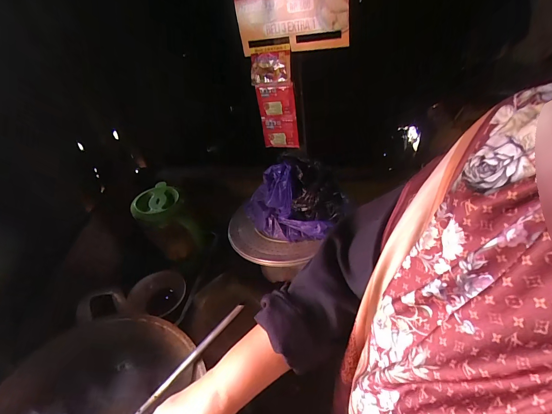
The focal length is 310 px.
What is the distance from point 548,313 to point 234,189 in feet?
3.417

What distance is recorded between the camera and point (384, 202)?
0.371 m

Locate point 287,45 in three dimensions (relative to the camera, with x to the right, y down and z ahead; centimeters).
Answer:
(2.5, -34.5, 65.7)

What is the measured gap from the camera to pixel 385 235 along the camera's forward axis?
0.334m

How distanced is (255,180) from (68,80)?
0.604 m

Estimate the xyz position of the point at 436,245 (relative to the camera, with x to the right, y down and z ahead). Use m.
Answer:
(0.131, 0.031, 0.252)

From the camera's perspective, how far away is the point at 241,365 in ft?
1.158

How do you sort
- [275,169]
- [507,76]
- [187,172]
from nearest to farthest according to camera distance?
[275,169], [187,172], [507,76]

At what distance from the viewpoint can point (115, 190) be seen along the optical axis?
0.907m

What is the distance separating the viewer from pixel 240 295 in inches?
31.20

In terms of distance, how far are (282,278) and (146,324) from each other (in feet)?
1.047

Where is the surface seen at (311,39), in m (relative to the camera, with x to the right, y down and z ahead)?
(0.071, -0.339, 0.624)

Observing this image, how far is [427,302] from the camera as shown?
0.813 ft

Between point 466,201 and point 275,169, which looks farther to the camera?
point 275,169

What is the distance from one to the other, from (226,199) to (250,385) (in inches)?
35.31

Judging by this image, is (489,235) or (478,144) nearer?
(489,235)

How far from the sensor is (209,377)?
36.2 cm

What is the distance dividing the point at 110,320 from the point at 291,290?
1.339 feet

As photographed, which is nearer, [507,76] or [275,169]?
[275,169]

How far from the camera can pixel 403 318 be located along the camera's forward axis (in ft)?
0.906

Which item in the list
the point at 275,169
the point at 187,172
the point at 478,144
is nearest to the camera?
the point at 478,144

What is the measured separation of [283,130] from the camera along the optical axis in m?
0.784

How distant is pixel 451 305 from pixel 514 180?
0.332 ft
